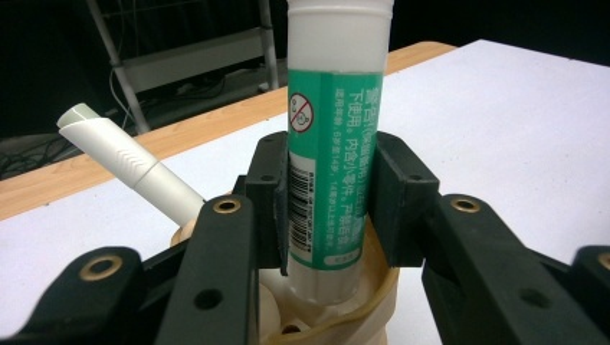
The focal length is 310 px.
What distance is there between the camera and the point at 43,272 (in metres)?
0.194

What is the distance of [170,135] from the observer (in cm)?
34.8

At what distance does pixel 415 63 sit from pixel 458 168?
281 mm

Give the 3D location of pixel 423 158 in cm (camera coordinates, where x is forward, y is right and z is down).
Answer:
(26.3, 10.0, -1.2)

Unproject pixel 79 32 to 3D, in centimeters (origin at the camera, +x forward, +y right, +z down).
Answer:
(124.6, -90.5, -56.7)

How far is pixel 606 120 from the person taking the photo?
0.295 m

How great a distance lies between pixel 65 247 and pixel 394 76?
1.249ft

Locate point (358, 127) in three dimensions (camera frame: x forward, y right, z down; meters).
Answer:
(0.075, 0.013, -0.011)

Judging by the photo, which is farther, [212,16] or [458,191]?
[212,16]

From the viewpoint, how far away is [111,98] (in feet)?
4.692

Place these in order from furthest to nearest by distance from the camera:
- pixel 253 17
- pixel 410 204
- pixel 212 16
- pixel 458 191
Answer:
1. pixel 253 17
2. pixel 212 16
3. pixel 458 191
4. pixel 410 204

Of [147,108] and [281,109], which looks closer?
[281,109]

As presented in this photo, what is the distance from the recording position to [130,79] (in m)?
1.389

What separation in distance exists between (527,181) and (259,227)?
24.1 centimetres

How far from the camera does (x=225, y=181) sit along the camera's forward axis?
0.253 m

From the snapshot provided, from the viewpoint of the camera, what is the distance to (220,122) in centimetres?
36.4

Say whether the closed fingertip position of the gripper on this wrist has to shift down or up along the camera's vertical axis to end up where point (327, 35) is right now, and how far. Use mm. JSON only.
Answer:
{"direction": "up", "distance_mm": 32}

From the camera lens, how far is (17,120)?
1.370 metres

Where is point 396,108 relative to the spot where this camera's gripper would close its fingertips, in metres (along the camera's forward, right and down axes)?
(0.224, 0.089, -0.071)

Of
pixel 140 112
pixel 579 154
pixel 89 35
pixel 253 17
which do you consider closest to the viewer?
pixel 579 154

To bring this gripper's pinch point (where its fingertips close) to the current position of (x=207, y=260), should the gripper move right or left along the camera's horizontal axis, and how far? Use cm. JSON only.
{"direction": "left", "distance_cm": 2.7}

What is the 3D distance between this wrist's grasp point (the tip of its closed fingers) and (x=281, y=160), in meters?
0.035

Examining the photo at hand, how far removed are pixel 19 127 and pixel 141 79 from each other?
57.7 centimetres

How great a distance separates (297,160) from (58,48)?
160.6cm

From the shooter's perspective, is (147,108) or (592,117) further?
(147,108)

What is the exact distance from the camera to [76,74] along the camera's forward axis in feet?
4.334
